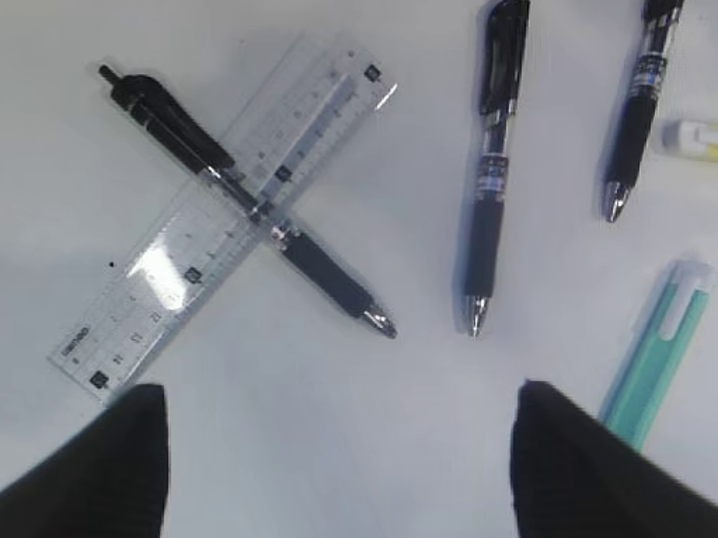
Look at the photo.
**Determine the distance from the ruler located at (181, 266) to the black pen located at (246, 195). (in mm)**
36 mm

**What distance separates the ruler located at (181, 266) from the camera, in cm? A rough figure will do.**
25 cm

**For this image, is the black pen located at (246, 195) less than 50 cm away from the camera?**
yes

